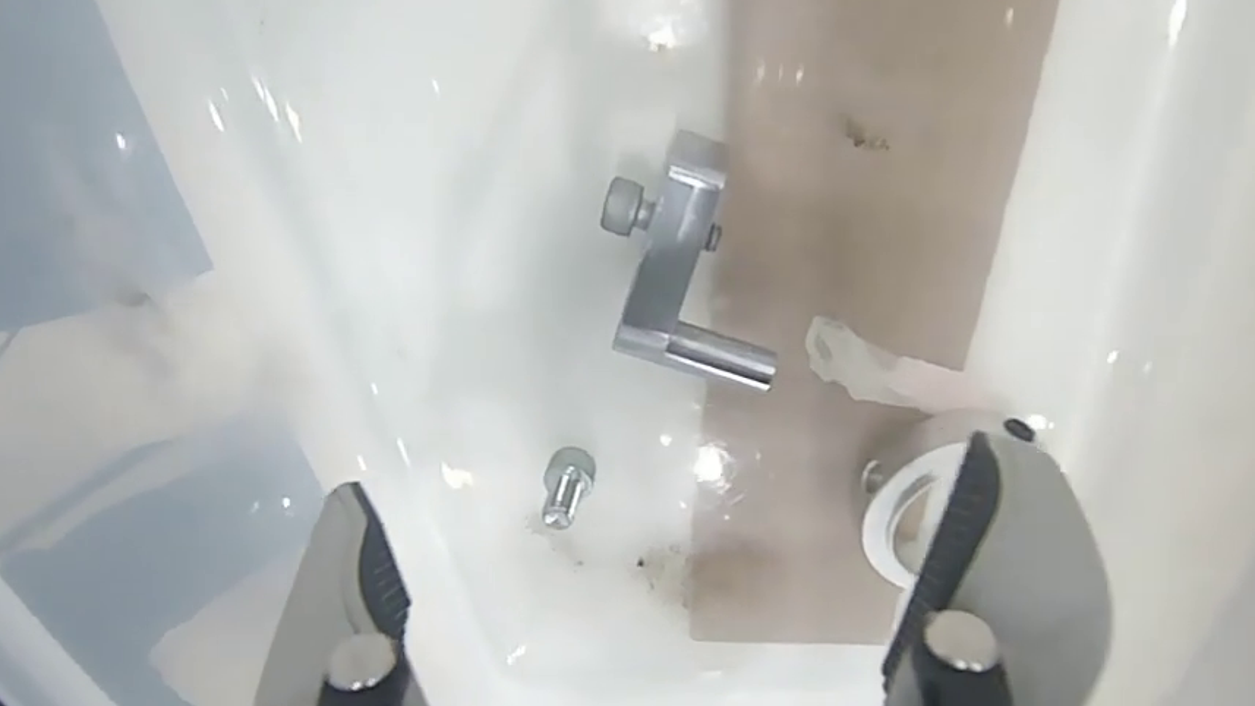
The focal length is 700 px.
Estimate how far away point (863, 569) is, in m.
0.200
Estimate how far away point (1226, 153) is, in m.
0.132
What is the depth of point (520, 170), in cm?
13.7
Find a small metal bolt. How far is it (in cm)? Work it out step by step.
Location: (573, 469)
Edges: (566, 527), (572, 447)
Apparent size = sqrt((572 - 566)**2 + (527 - 447)**2) = 80 px
Real size ~ 2.0 cm
Distance from the camera = focal length * real size / apparent size = 700 * 2.0 / 80 = 17.5 cm
